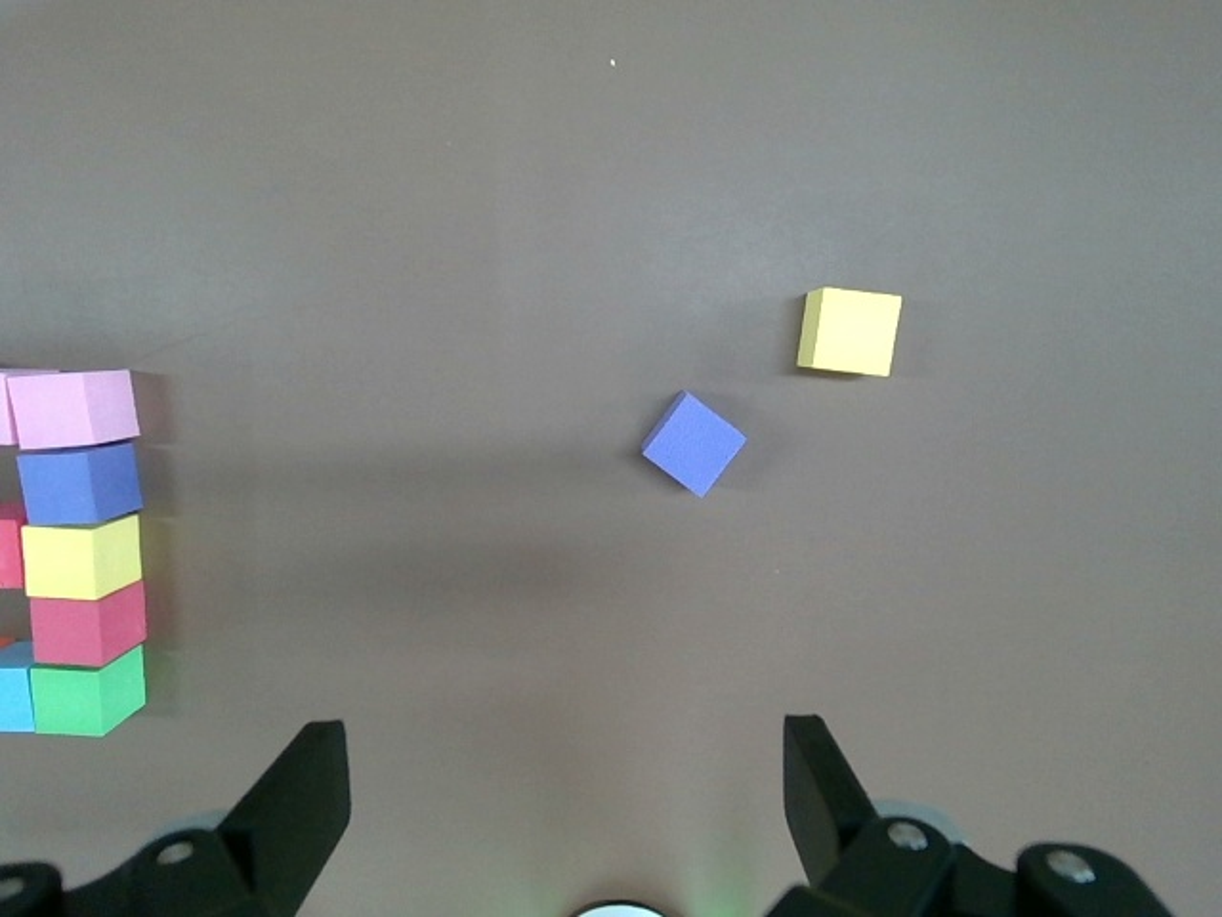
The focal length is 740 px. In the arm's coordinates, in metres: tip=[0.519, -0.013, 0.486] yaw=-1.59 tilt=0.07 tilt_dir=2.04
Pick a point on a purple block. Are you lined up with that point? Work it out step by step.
Purple block: at (694, 444)
Spot straight below the gripper: (631, 447)
Gap right in the picture ~ 0.051 m
Gap up in the picture ~ 0.010 m
Picture right, in the arm's axes = (cos(yaw), sin(yaw)) = (cos(-1.59), sin(-1.59)) = (-0.019, -1.000)
Picture up, in the arm's axes = (-sin(yaw), cos(yaw)) = (1.000, -0.019)
Move = gap right * picture right + gap up * picture up = 0.051 * (-0.019, -1.000) + 0.010 * (1.000, -0.019) = (0.009, -0.051) m
New position = tip + move = (0.519, -0.013) + (0.009, -0.051) = (0.528, -0.064) m
Distance to move = sqrt(0.009**2 + (-0.051)**2) = 0.052 m
Lined up (within 0.02 m)? 0.052 >= 0.02, so no
